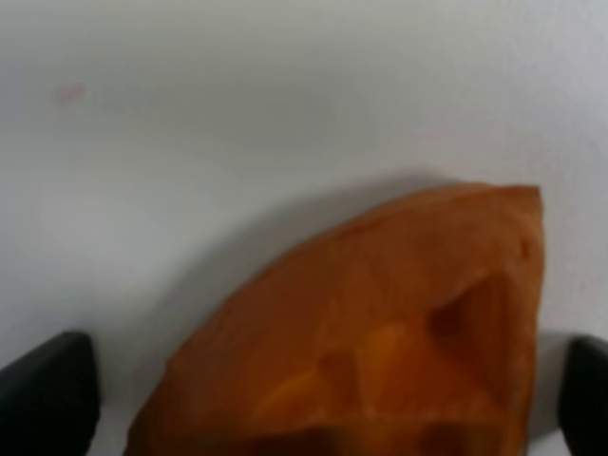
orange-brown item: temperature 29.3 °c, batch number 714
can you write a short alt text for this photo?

a blurry close-up of an orange-brown, wedge-like object on a pale surface, with dark gripper tips at the bottom corners.

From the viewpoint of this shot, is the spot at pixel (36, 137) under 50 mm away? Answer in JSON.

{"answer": false}

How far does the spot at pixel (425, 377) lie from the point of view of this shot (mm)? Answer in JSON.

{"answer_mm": 88}

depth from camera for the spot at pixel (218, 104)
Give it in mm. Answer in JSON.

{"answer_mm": 97}

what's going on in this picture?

a gripper's dark fingertips are on either side of an orange-brown piece with a curved edge and some hollows, sitting on a whitish surface.

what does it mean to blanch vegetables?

boil them briefly, then cool them in ice water

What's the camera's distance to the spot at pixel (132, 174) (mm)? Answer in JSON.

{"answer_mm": 100}

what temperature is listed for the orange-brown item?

29.3 °c

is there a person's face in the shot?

no, there's no face in view.

